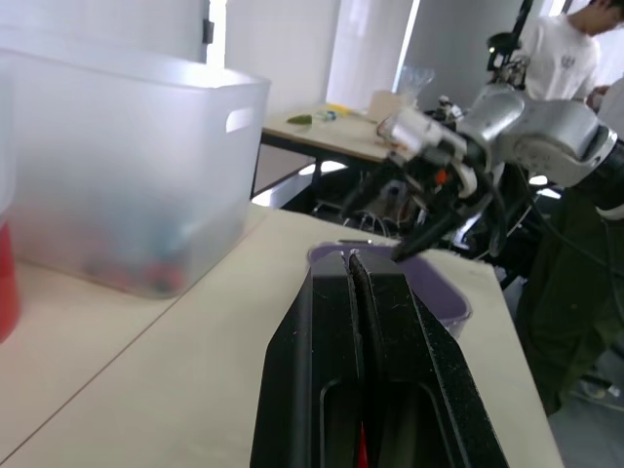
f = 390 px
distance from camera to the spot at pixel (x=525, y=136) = 33 cm.
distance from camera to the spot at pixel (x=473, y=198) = 32 cm.
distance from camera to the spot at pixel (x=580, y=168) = 32 cm.
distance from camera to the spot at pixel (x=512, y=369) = 42 cm.
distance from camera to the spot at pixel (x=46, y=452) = 25 cm.
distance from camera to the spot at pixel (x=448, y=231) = 32 cm.
